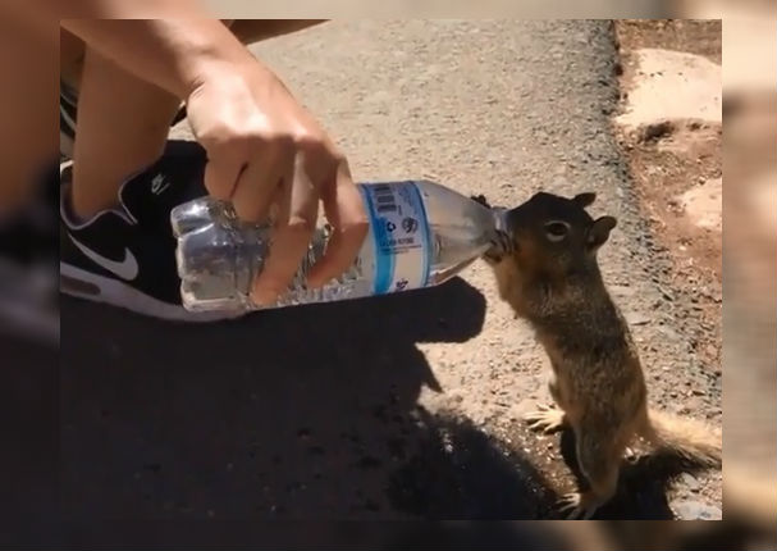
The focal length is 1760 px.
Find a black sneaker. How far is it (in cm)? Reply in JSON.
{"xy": [135, 240], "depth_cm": 120.6}
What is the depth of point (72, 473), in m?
1.133
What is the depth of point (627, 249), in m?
1.205
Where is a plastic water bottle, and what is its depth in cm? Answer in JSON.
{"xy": [380, 265], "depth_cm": 102.8}
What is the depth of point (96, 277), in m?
1.198
